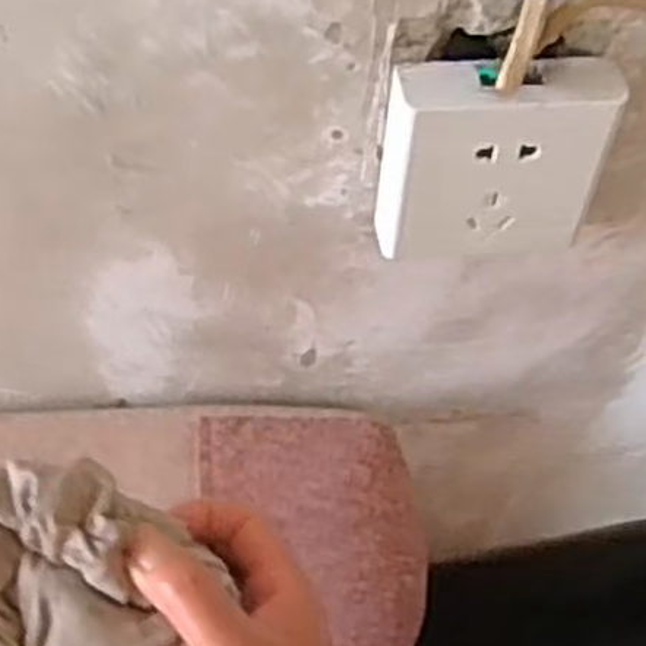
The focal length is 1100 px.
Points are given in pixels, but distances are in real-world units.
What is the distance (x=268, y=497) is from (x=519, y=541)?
29.4 cm

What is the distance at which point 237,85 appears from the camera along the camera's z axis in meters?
0.420

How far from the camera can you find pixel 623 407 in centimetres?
66.0

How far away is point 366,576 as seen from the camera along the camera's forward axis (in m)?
0.535

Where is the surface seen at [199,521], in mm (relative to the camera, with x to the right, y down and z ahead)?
(-48, 78, 430)

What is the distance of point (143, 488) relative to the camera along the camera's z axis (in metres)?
0.539

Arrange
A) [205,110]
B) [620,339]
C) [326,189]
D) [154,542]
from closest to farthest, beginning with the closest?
[154,542] → [205,110] → [326,189] → [620,339]

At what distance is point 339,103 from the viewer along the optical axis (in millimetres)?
433

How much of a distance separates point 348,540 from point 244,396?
0.104m

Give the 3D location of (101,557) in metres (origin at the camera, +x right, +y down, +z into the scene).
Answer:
(-0.077, 0.082, 0.383)

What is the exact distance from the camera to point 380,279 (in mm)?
532

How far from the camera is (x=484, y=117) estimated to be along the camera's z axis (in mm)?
416

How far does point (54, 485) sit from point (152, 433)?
7.07 inches

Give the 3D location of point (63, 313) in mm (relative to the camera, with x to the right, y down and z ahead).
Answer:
(-123, -4, 521)

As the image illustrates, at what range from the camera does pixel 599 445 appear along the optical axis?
69.5 centimetres

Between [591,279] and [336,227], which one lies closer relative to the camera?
[336,227]

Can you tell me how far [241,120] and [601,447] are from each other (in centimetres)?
37.2

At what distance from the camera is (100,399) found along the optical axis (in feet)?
1.921

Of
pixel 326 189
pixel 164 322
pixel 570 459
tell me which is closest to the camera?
pixel 326 189

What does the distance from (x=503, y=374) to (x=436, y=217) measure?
182 mm

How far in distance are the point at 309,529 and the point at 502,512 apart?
24.7 cm

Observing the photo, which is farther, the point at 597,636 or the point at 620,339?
the point at 597,636

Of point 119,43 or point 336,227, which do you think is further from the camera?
point 336,227
